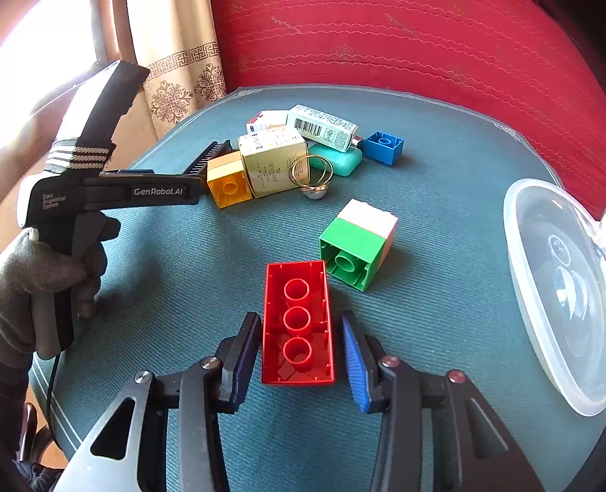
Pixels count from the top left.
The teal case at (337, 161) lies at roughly 193 mm from the camera.
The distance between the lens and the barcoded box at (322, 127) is 184 mm.
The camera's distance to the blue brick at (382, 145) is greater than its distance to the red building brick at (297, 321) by 79 mm.
